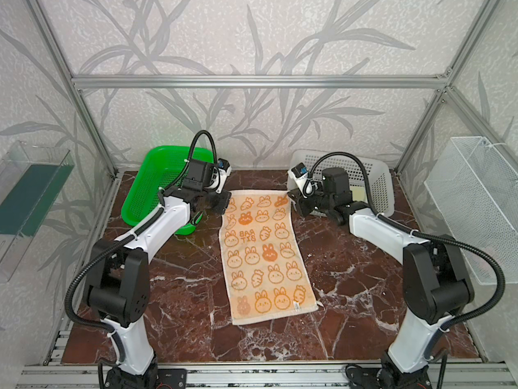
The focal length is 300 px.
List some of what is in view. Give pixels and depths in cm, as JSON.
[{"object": "aluminium frame crossbar", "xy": [441, 83], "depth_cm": 96.4}]
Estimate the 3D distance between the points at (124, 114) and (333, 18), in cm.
74.9
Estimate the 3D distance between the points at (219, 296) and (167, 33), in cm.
78.6
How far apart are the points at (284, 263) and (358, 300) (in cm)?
24.3
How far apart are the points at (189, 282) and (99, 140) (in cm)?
63.3
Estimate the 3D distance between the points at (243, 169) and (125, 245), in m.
0.823
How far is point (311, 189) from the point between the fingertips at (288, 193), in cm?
12.0
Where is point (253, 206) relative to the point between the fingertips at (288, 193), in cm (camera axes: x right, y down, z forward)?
-11.0, 4.1, 2.8
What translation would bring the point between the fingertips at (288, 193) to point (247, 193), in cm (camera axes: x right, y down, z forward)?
-13.0, -0.1, -0.2
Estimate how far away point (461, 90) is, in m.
0.944
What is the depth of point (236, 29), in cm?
86.9
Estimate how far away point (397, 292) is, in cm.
91.4
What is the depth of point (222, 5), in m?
0.822
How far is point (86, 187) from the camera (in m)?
1.103
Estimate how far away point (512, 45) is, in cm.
76.6
